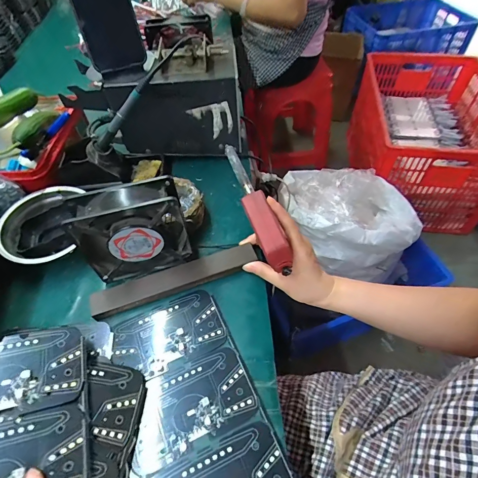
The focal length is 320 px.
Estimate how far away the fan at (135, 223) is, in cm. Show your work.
Opposite edges: (68, 233), (181, 205)
Real size across the line of sight ≈ 13.9 cm
Apparent size = √((181 - 68)² + (233 - 205)²) = 116 px
Distance from the camera = focal length × real size / apparent size = 320 × 13.9 / 116 = 38.3 cm
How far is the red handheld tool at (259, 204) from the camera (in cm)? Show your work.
Opposite edges: (226, 144), (288, 275)
Real size across the line of sight ≈ 17.0 cm
Apparent size = √((288 - 226)² + (275 - 144)²) = 145 px
Distance from the camera = focal length × real size / apparent size = 320 × 17.0 / 145 = 37.5 cm
